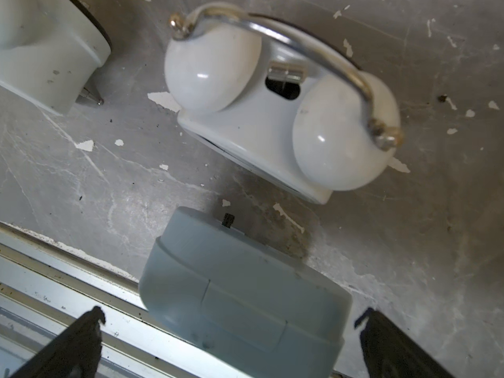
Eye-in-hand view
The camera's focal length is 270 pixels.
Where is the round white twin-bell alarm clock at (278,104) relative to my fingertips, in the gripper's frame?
Right: 1.7 cm / up: 6.7 cm / forward: 3.0 cm.
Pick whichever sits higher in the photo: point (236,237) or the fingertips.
Point (236,237).
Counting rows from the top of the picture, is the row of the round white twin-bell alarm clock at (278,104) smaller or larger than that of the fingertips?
Smaller.
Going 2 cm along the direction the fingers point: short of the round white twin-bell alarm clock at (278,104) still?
Yes.
